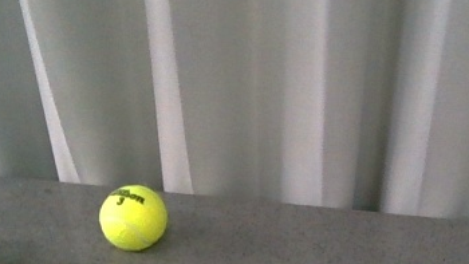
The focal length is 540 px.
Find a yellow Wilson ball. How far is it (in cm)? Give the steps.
Location: (131, 216)
Endpoints: (99, 217), (166, 217)
Span in pixels = 166 - 99 = 67 px
Real span ~ 6.9 cm
Distance = focal length * real span / span in pixels = 540 * 6.9 / 67 = 55.6 cm
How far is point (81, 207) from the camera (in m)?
0.66
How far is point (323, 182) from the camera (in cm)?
65.7
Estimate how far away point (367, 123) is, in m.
0.64
